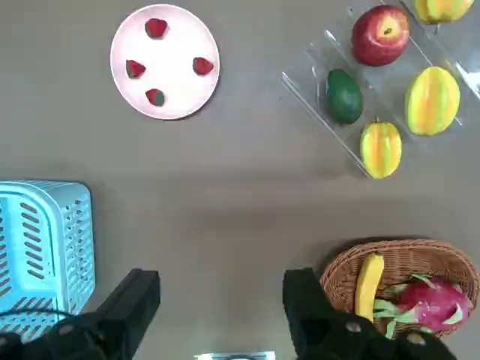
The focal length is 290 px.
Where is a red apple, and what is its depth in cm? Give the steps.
Location: (380, 33)
Edges: (352, 36), (408, 36)
Size in pixels = 408 − 352 = 56 px
True size ≈ 7.4 cm
Distance from the camera = focal length × true size / size in pixels = 290 × 7.4 / 56 = 38.3 cm
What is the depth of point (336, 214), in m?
0.622
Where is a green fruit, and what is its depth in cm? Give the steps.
Location: (343, 94)
Edges: (344, 71), (344, 124)
Size in pixels = 124 − 71 = 53 px
True size ≈ 8.9 cm
Distance from the camera = focal length × true size / size in pixels = 290 × 8.9 / 53 = 48.7 cm
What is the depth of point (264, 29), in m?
0.537
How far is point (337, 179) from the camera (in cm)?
60.5
